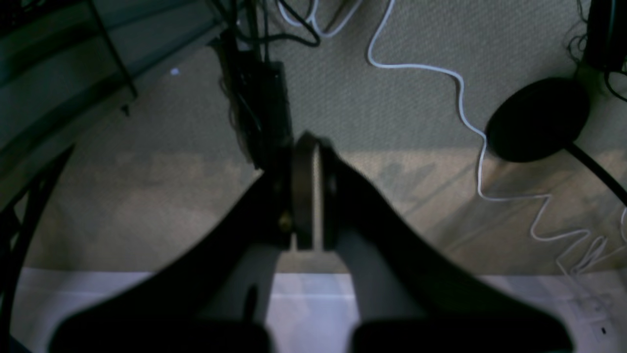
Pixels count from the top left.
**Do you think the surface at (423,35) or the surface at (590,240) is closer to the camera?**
The surface at (423,35), I think.

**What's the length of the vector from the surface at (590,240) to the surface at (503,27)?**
Looks like 91.3 cm.

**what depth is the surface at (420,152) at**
Close to 68.7 cm.

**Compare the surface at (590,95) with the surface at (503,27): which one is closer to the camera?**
That would be the surface at (503,27).

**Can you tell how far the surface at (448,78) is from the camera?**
Close to 56.9 cm.

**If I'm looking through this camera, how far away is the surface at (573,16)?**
Approximately 49.9 cm.

